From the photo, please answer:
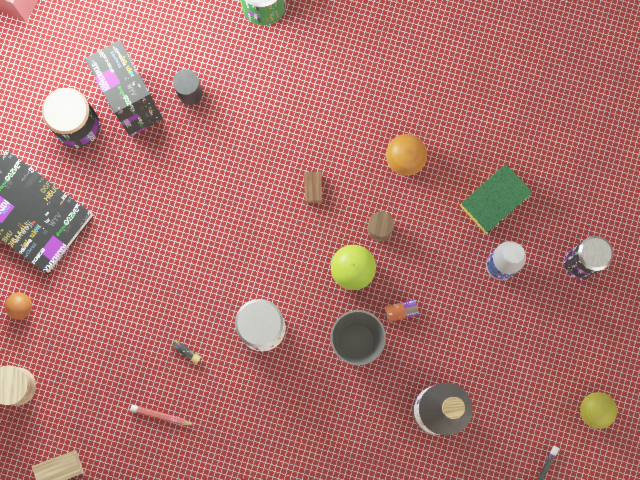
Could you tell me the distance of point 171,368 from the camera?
2173 millimetres

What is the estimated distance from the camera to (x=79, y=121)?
2.12 metres

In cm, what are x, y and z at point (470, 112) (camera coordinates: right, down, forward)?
(24.6, -20.9, 222.8)

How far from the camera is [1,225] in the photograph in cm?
217.9

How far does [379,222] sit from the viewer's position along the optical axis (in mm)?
2150

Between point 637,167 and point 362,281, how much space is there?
0.49 m

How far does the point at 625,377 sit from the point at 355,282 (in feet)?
1.50

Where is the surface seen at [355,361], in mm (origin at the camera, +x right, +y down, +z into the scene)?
(55, 188, 2111)

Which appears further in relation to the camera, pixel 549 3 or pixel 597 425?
pixel 549 3

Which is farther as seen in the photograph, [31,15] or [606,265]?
[31,15]

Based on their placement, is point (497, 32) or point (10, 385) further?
point (497, 32)

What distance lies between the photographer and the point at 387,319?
2.17m

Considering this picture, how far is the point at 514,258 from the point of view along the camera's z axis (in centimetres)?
204.1

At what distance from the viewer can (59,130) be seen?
2.11 metres

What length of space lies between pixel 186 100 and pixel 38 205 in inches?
11.46

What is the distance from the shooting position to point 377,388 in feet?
7.11

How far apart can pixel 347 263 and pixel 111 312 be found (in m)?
0.39
